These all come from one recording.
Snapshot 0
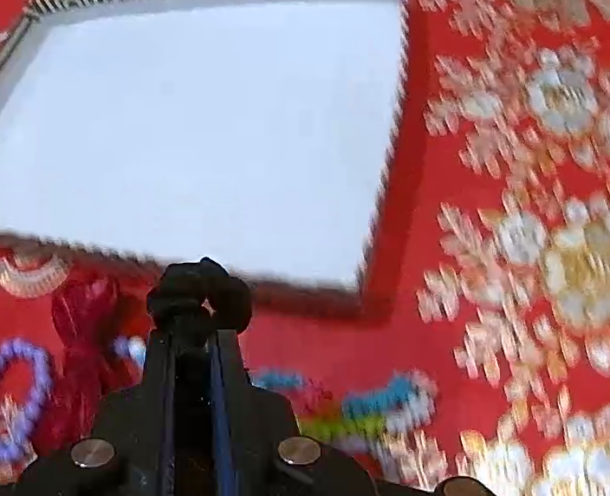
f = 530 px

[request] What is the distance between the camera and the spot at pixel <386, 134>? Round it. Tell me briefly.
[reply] About 30 centimetres from the camera.
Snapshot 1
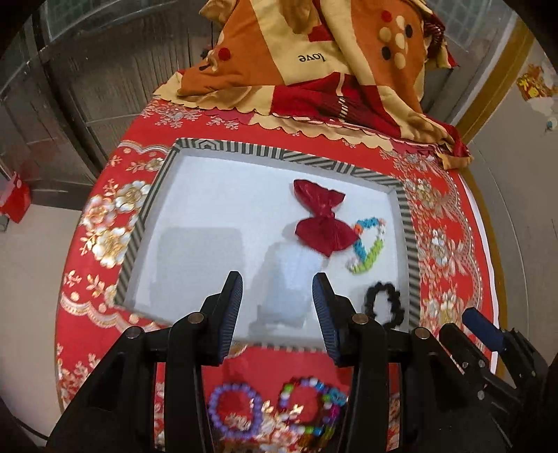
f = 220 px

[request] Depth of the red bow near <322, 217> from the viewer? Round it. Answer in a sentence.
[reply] The camera is 24 centimetres from the red bow near <322, 217>.
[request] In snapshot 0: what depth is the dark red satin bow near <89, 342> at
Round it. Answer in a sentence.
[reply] It's 25 centimetres away.
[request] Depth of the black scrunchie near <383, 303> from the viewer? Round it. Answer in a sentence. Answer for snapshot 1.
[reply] The depth is 23 centimetres.
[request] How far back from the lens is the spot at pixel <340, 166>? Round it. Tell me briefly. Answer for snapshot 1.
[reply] Estimated at 28 centimetres.
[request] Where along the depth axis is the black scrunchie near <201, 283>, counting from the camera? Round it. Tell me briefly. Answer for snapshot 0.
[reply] Approximately 14 centimetres.
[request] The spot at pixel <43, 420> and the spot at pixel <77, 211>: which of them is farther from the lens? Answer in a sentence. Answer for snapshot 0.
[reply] The spot at pixel <77, 211> is deeper.
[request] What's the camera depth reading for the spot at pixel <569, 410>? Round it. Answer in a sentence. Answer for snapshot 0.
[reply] The spot at pixel <569, 410> sits about 22 centimetres away.
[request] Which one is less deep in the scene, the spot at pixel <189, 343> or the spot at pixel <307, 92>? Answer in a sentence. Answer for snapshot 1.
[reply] The spot at pixel <189, 343> is closer.
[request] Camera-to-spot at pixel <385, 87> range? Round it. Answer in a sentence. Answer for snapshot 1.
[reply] That's 33 centimetres.
